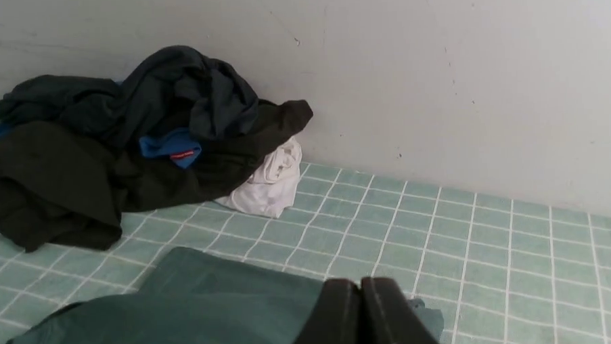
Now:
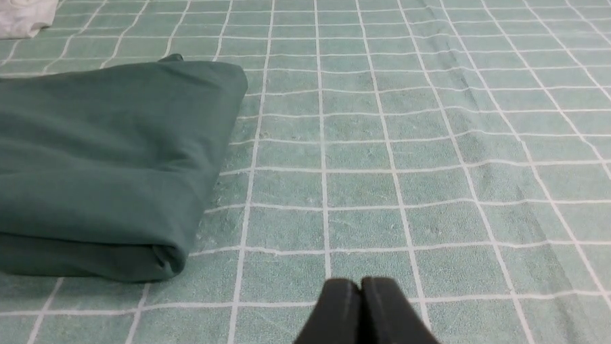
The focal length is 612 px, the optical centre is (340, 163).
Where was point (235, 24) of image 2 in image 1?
[438, 233]
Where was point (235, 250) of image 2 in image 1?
out of view
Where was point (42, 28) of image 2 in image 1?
[285, 207]
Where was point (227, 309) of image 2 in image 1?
out of view
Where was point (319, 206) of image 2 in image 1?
out of view
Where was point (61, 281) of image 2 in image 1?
out of view
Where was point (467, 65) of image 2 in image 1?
out of view
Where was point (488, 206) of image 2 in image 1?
out of view
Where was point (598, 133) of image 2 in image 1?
out of view
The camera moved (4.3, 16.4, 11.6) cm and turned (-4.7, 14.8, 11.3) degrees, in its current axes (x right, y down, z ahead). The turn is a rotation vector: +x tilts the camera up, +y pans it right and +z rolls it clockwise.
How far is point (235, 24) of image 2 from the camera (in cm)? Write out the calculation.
Same point in image 1: (438, 233)
Lens distortion: small
With the camera's turn undone = (438, 233) rotated by (4.7, -14.8, -11.3) degrees = (286, 177)
Shift in y = 177 - 24 = 153 px
Pixels from centre = 177 - 163 = 14 px
Depth = (focal length · move down - pixels from centre · move ahead) / shift = (612 · 16.4 - 14 · 11.6) / 153 = (10036.8 - 162.4) / 153 = 9874.4 / 153 = 64.5 cm
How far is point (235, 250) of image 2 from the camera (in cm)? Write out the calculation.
Same point in image 1: out of view, so can't triangulate
Depth ≈ 35.2 cm
